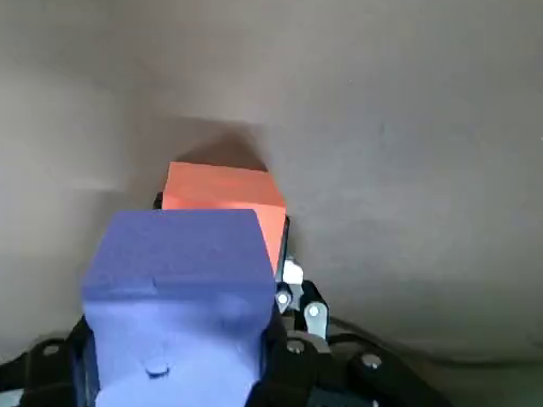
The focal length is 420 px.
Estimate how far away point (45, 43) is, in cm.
24.3
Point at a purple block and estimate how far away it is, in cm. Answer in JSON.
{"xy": [178, 290], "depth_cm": 11.7}
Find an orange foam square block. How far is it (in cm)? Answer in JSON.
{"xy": [196, 186], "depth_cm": 21.1}
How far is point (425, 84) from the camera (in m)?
0.250
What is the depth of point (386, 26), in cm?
24.1
